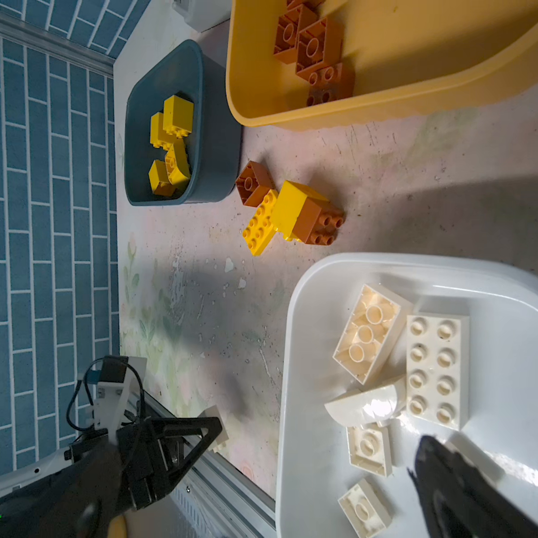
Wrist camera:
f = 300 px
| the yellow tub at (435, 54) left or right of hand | Right. |
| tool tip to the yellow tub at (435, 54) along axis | 18 cm. |
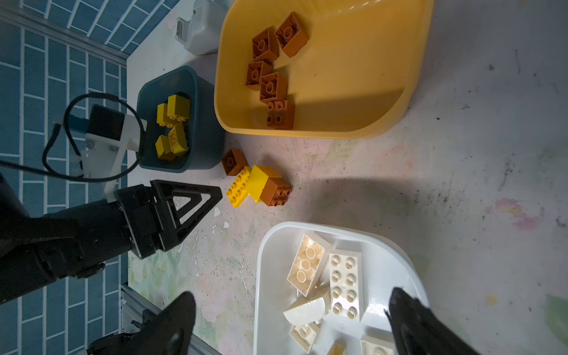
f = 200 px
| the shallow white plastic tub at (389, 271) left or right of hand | Right. |
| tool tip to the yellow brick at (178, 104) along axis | 38 cm. |
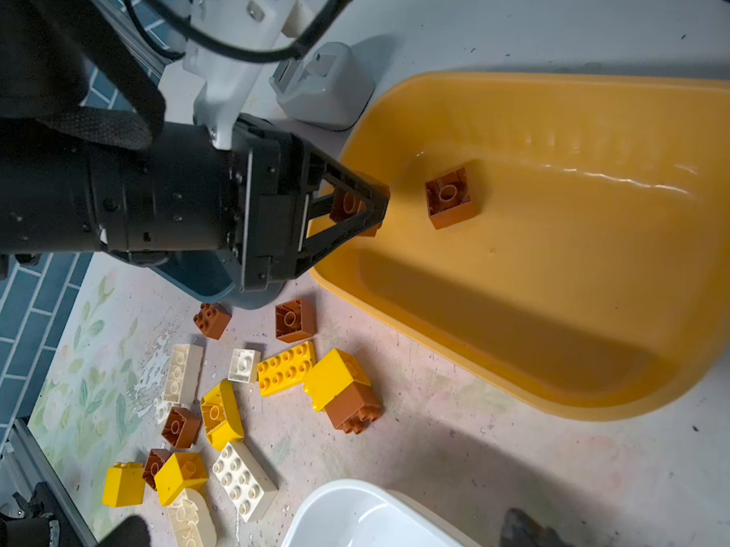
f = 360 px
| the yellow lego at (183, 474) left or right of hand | Left. |
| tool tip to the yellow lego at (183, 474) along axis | 20 cm. |
